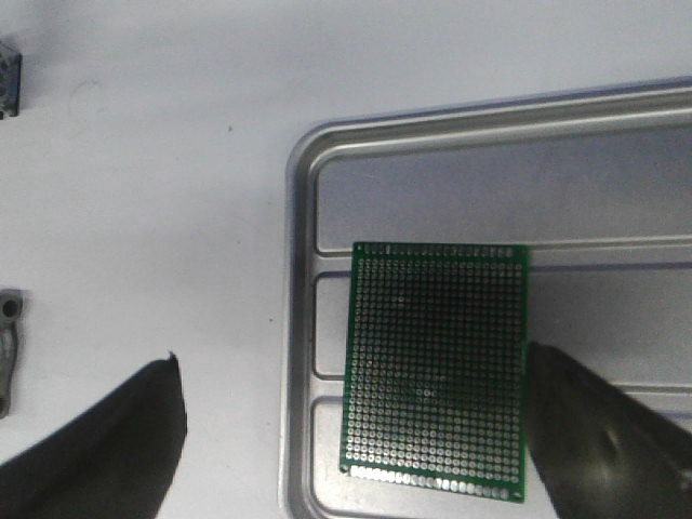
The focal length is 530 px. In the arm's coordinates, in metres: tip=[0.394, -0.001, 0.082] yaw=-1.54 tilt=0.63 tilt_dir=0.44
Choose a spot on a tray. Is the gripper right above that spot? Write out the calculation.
Tray: pixel (580, 177)
Where the gripper would land: (411, 381)
Offset right in the image ≈ 0.059 m
Offset up in the image ≈ 0.064 m
Image right, in the arm's axes = (cos(yaw), sin(yaw)) = (cos(-1.54), sin(-1.54)) = (0.031, -1.000)
Image up, in the arm's axes = (-sin(yaw), cos(yaw)) = (1.000, 0.031)
Move = offset right × image right + offset up × image up = 0.059 × (0.031, -1.000) + 0.064 × (1.000, 0.031) = (0.066, -0.057) m
Target = tip + move = (0.394, -0.001) + (0.066, -0.057) = (0.460, -0.058) m
Length of the move = √(0.066² + (-0.057)²) = 0.087 m
Lined up (within 0.02 m)? 0.087 ≥ 0.02, so no
